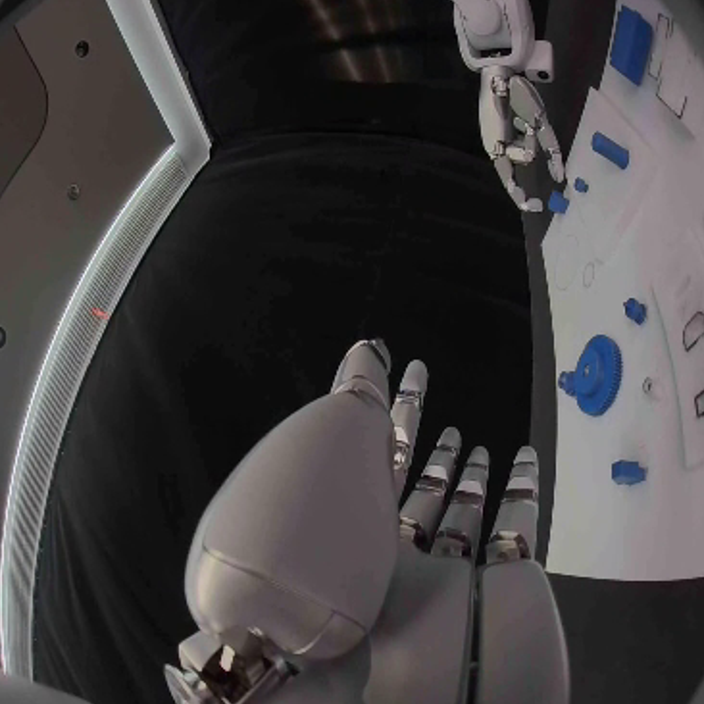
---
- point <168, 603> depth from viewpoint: 398 mm
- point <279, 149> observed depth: 1217 mm
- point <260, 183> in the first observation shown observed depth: 1064 mm
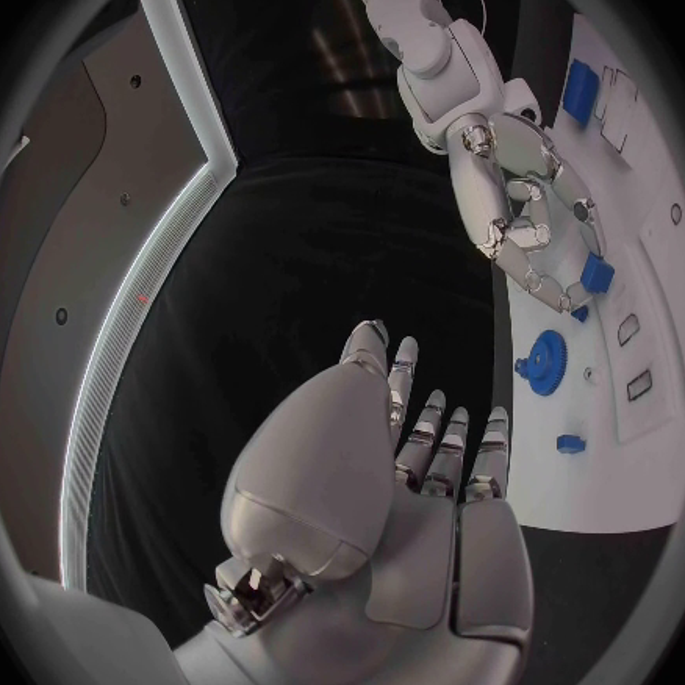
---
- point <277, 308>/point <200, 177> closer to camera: point <277, 308>
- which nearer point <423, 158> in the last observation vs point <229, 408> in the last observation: point <229, 408> in the last observation
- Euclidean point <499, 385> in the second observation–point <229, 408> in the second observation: 666 mm
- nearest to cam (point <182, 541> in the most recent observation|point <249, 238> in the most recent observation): point <182, 541> in the most recent observation
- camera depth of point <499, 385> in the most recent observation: 269 mm
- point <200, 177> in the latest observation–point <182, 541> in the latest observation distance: 1730 mm
